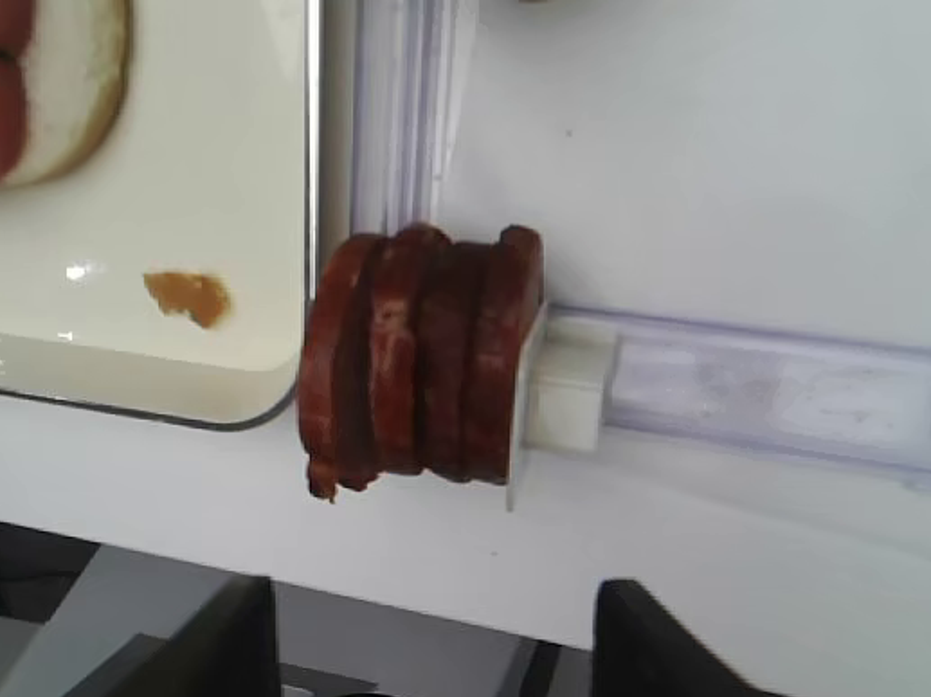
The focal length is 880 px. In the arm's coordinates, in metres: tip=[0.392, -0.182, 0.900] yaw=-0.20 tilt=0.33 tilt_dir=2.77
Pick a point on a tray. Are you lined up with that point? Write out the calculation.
Tray: at (9, 292)
Where the gripper would land: (555, 436)
Gap right in the picture ~ -0.179 m
Gap up in the picture ~ 0.013 m
Picture right, in the arm's axes = (cos(yaw), sin(yaw)) = (cos(-0.20), sin(-0.20)) = (0.980, -0.199)
Picture up, in the arm's axes = (-sin(yaw), cos(yaw)) = (0.199, 0.980)
Move = gap right * picture right + gap up * picture up = -0.179 * (0.980, -0.199) + 0.013 * (0.199, 0.980) = (-0.173, 0.048) m
Goal = tip + move = (0.392, -0.182) + (-0.173, 0.048) = (0.219, -0.134) m
Distance to move = sqrt((-0.173)**2 + 0.048**2) = 0.180 m
Lined up (within 0.02 m)? 0.180 >= 0.02, so no
